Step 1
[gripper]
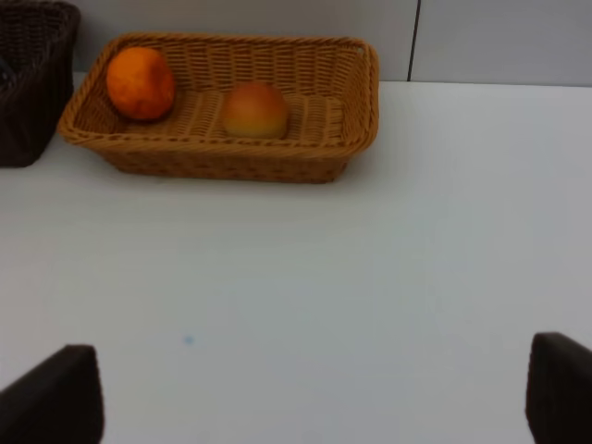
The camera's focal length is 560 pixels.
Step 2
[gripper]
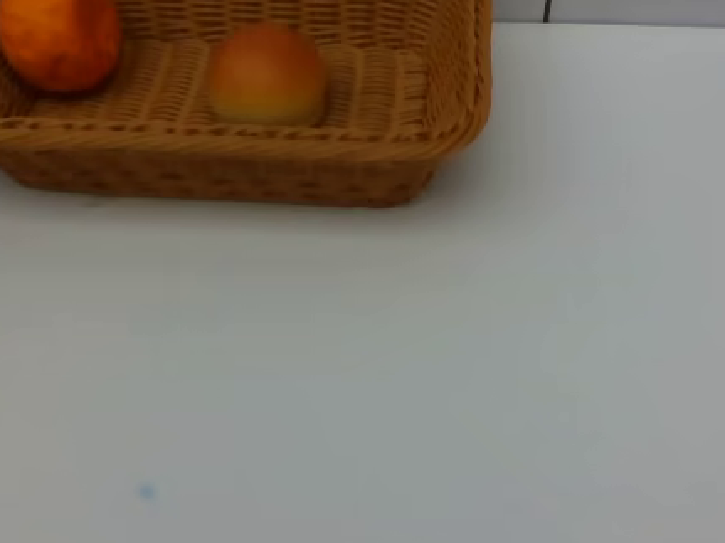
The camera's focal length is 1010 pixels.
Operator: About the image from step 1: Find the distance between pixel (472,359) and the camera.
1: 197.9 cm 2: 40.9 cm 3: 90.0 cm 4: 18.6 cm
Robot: 2: 40.9 cm
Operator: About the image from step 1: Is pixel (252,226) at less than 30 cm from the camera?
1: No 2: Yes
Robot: 1: No
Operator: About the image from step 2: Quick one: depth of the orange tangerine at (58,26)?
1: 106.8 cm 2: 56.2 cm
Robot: 2: 56.2 cm
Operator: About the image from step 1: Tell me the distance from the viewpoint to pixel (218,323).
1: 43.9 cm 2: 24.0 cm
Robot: 1: 43.9 cm
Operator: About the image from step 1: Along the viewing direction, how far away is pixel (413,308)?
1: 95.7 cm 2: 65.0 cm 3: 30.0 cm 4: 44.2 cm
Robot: 4: 44.2 cm
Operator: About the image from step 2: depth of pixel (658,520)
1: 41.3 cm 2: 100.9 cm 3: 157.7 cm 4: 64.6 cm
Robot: 1: 41.3 cm
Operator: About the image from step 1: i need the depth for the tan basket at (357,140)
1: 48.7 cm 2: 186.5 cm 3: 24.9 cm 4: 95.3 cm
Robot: 1: 48.7 cm
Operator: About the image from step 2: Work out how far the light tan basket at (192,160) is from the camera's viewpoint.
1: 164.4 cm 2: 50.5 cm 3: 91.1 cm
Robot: 2: 50.5 cm
